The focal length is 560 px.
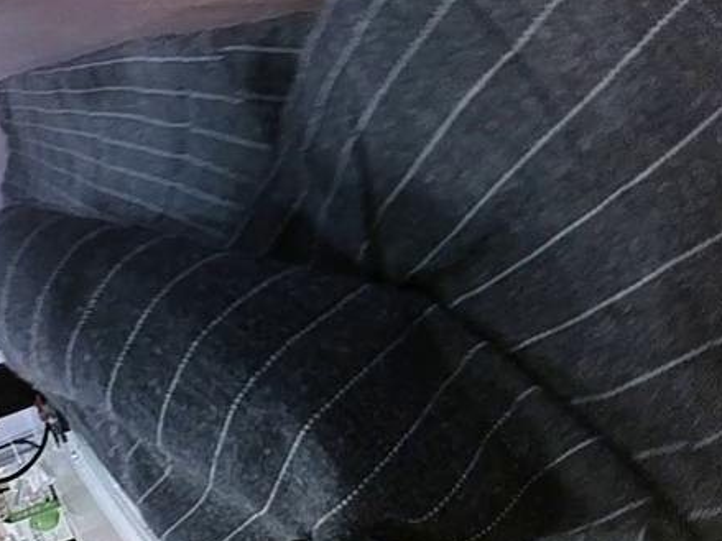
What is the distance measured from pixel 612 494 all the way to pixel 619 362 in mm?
25

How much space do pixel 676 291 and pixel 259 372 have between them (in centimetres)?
7.0

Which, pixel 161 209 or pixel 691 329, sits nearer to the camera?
pixel 691 329

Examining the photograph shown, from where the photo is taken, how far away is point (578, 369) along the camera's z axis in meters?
0.093

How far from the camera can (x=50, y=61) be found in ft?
0.926

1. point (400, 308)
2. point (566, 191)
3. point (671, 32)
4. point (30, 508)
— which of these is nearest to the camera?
point (671, 32)

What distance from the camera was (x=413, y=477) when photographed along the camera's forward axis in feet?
0.289

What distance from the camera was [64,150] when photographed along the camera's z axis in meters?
0.269

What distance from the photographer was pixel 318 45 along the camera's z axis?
107 mm

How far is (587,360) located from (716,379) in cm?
2.3

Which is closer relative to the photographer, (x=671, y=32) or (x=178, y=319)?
(x=671, y=32)

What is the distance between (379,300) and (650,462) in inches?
2.35

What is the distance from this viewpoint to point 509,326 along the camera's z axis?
4.02 inches

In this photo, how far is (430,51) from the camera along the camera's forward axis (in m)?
0.092

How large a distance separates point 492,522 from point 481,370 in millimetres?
28

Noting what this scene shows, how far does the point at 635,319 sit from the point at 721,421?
23 mm

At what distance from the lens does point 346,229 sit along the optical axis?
124mm

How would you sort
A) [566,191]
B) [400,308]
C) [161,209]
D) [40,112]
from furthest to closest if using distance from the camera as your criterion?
[40,112], [161,209], [400,308], [566,191]

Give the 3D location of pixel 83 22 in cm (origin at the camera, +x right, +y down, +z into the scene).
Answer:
(-13.6, -12.5, 23.4)

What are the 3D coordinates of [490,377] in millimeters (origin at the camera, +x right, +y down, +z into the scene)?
(24, 20, 101)

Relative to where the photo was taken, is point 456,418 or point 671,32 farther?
point 456,418

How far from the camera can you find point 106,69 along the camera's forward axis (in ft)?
0.668

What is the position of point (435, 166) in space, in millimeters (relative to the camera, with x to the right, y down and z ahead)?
(14, -19, 101)
